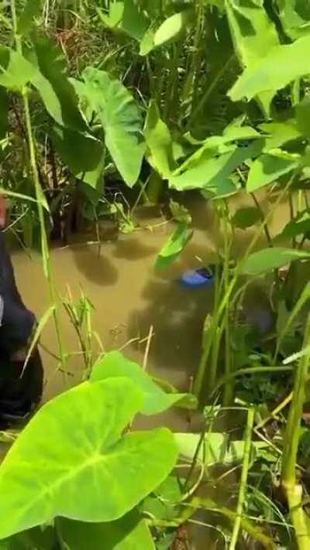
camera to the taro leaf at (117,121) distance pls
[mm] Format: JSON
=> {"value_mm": 4925}
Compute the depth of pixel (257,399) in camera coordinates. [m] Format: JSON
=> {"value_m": 4.716}
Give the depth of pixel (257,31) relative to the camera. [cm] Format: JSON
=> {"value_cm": 436.5}
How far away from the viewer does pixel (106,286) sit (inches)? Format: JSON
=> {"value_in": 208.4}
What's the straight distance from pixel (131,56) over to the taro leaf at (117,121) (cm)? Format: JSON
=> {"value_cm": 81.4}
